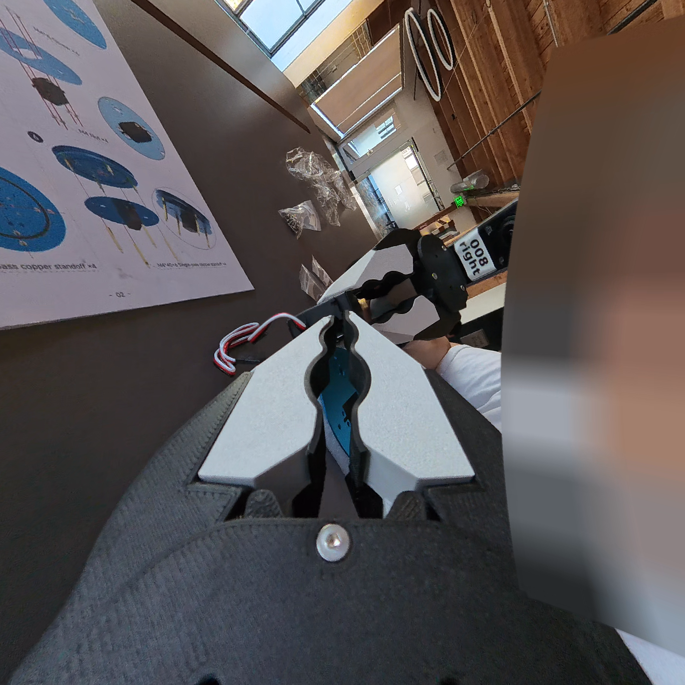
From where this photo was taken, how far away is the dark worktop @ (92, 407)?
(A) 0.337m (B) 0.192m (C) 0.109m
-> C
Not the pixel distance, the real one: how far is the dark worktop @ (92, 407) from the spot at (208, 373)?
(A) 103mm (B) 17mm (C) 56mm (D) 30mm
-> C
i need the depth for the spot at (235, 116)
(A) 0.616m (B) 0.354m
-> B
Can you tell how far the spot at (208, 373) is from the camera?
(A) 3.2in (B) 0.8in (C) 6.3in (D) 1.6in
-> C
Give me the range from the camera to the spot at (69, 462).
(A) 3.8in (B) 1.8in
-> A
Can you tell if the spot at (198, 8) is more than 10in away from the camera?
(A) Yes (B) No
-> A
